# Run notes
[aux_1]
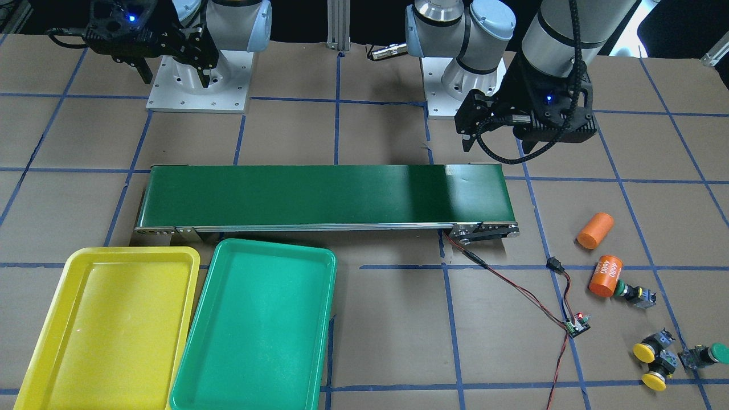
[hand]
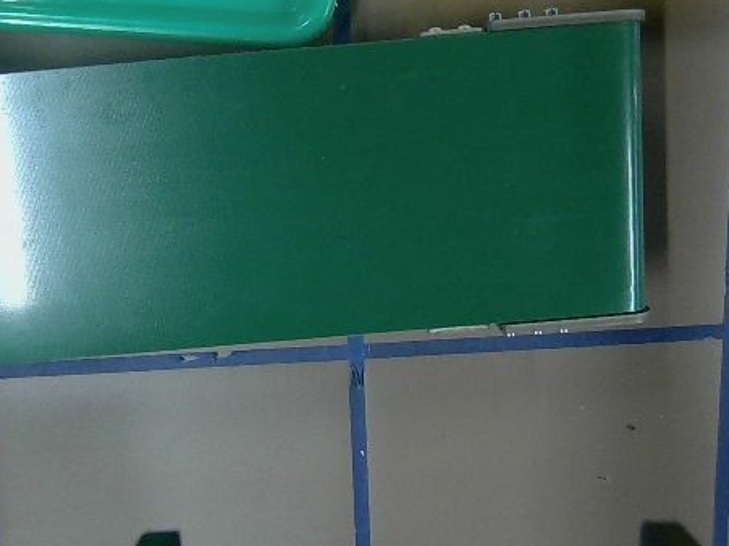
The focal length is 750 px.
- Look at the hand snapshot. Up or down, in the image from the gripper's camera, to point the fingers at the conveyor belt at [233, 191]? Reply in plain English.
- Up from the camera's view.
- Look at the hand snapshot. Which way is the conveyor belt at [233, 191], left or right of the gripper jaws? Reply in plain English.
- Left!
